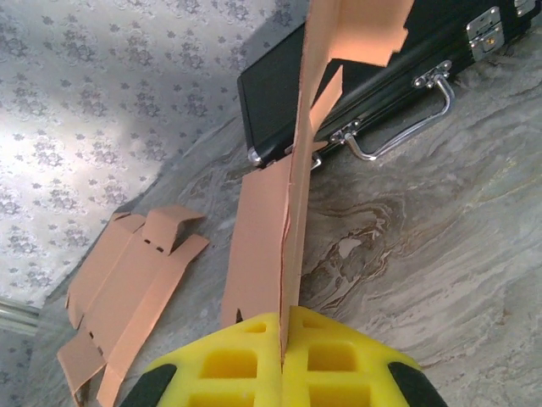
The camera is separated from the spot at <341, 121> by 33.3 cm.
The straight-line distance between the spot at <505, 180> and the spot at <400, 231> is 8.4 cm.
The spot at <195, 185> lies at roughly 53.4 cm from the camera.
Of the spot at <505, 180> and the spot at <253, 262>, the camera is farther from the spot at <253, 262>.
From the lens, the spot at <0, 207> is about 56.5 cm away.
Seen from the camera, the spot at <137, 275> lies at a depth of 45.5 cm.
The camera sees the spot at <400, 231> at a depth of 27.8 cm.
